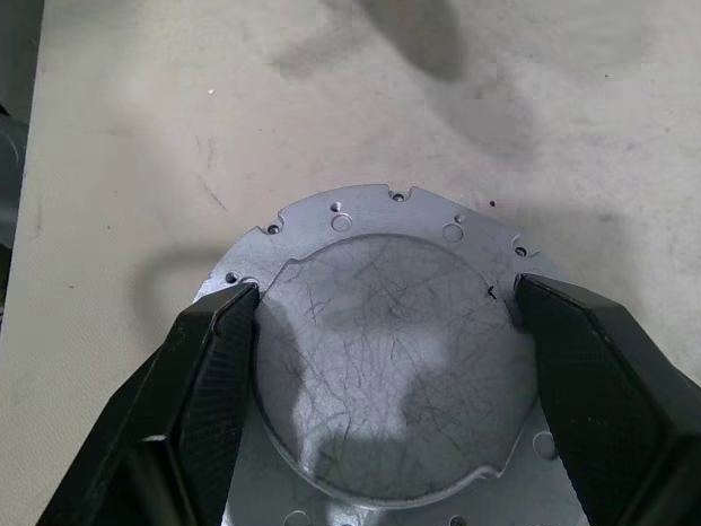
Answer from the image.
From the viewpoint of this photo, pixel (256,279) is 10 centimeters away.
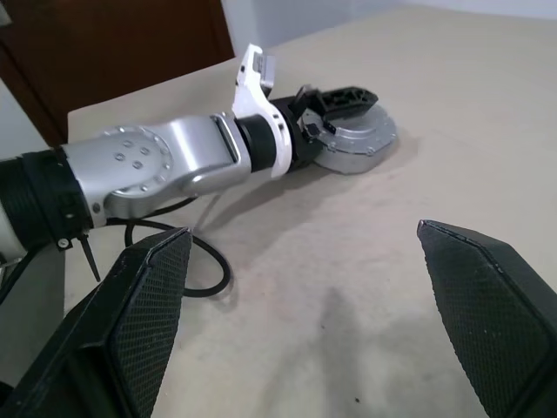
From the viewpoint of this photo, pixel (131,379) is 6 centimeters away.
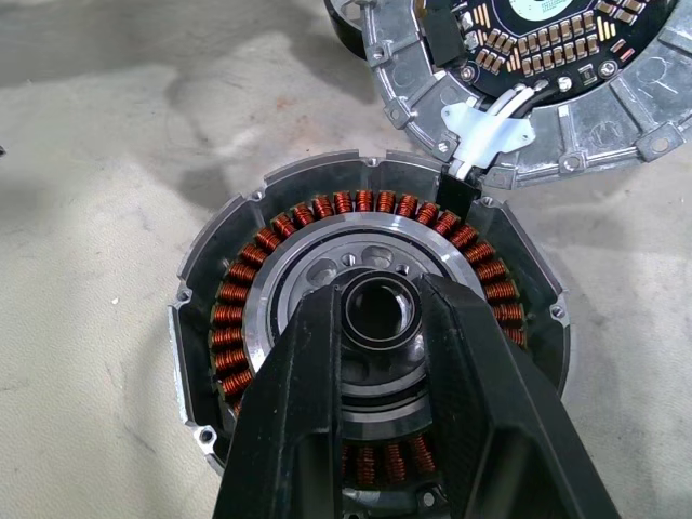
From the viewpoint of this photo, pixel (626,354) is 12 centimeters away.
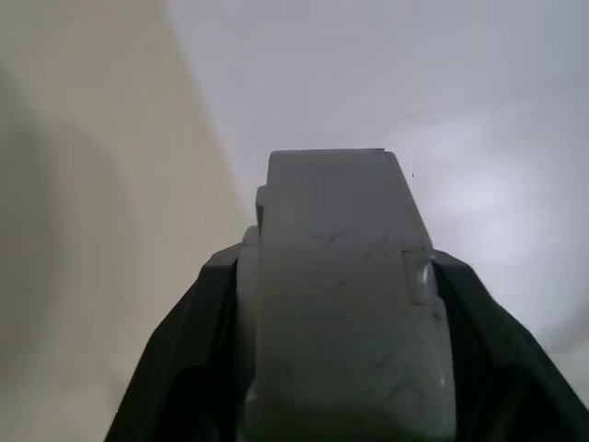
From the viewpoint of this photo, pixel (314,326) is 6 centimeters away.
